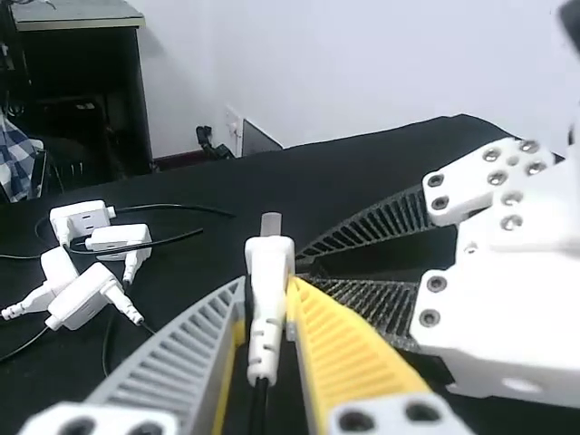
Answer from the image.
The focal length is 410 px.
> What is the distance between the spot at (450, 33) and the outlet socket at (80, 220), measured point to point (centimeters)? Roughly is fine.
~65cm
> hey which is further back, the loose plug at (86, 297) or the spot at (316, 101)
The spot at (316, 101) is farther.
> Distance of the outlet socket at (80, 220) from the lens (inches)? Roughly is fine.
It's 16in away.
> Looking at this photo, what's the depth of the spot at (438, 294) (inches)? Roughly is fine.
4in from the camera.
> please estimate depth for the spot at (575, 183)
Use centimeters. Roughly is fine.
Roughly 10cm from the viewpoint.
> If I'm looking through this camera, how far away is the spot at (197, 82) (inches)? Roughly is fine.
It's 61in away.
